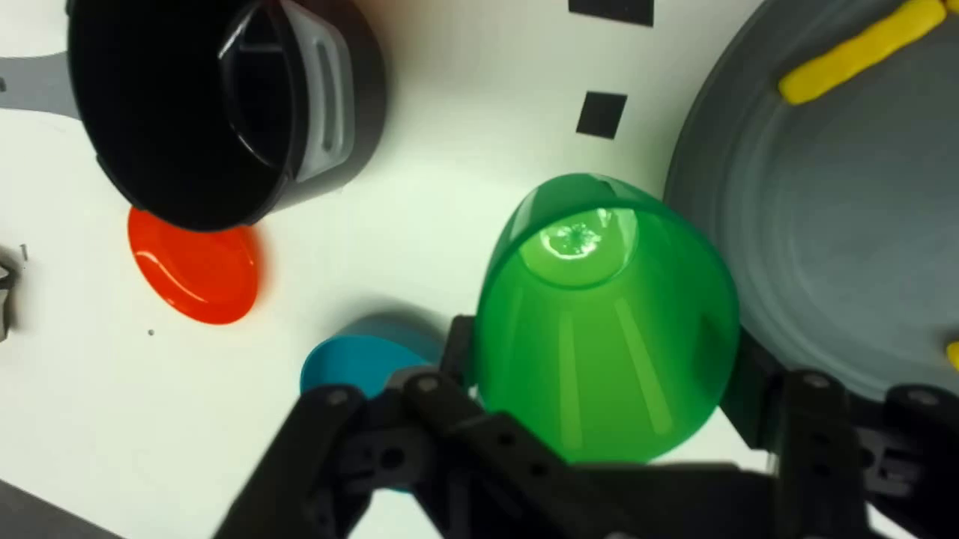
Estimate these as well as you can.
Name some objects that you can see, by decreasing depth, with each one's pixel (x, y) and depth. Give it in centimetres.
red plastic lid: [208, 278]; 35.2 cm
blue cup: [364, 355]; 34.2 cm
black pot: [206, 115]; 28.2 cm
black metal part: [601, 115]; 24.6 cm
gray plate: [834, 218]; 23.3 cm
yellow stick: [902, 28]; 19.8 cm

